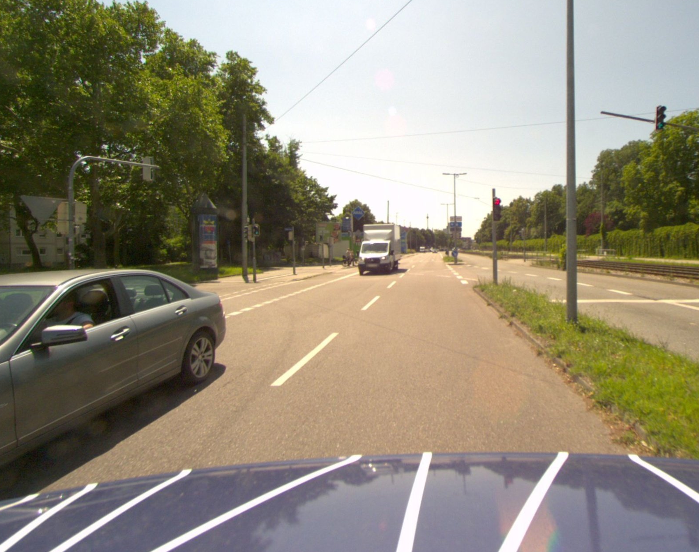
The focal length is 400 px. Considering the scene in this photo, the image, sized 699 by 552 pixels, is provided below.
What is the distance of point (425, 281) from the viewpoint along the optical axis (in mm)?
19300

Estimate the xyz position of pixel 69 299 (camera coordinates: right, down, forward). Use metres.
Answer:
(-2.32, 0.18, 4.01)

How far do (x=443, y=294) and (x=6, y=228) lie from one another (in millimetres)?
76173

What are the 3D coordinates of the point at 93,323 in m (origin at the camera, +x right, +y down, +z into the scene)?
(-2.37, 0.43, 4.47)

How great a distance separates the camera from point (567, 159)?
19.3ft

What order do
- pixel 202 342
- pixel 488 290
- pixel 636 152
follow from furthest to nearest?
pixel 636 152 > pixel 488 290 > pixel 202 342

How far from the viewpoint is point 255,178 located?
5060cm

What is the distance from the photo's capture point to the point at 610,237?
143ft

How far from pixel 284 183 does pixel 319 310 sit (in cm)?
4492

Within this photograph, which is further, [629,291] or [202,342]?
[629,291]

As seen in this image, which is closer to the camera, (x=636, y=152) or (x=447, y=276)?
(x=447, y=276)

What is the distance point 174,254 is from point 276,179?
69.8 feet

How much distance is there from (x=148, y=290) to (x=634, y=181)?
4650cm

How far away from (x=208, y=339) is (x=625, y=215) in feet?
190

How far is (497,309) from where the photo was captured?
9.52 metres

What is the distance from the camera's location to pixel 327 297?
15.0m

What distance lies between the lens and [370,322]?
31.1 feet

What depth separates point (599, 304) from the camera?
1018 cm

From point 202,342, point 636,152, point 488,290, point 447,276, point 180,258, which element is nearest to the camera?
point 202,342

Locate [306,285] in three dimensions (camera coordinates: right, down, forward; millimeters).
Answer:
(-1884, 414, 20867)

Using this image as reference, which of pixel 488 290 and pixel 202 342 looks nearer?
pixel 202 342

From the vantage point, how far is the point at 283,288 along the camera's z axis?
19.5m

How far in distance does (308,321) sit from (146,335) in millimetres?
5949
